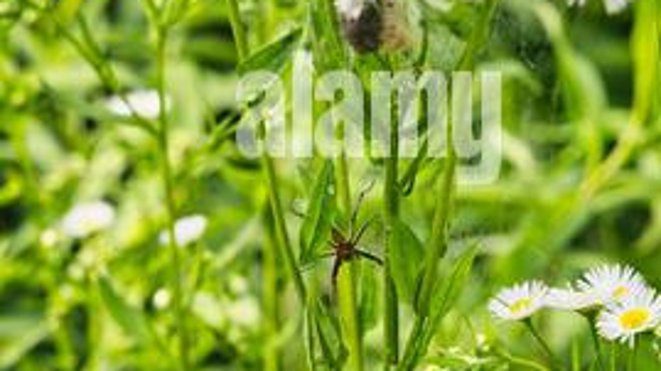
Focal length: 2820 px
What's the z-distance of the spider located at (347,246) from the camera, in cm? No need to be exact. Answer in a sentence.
From the lens, the spider located at (347,246) is about 55 centimeters away.
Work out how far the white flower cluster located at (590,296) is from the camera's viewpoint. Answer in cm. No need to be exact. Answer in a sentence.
Along the camera's viewing axis, the white flower cluster located at (590,296) is 53 centimeters out.
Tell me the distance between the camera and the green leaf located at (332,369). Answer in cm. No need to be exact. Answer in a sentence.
The depth at the green leaf located at (332,369) is 54 centimeters.
